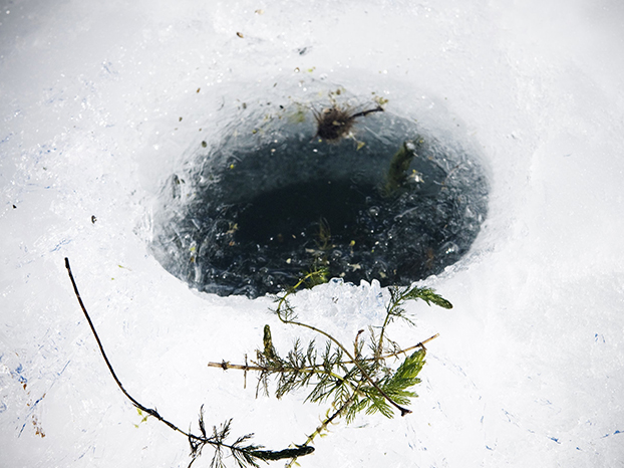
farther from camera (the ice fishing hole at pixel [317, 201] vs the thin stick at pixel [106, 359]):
ice fishing hole
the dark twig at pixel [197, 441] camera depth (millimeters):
311
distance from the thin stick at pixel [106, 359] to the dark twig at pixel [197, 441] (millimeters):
68
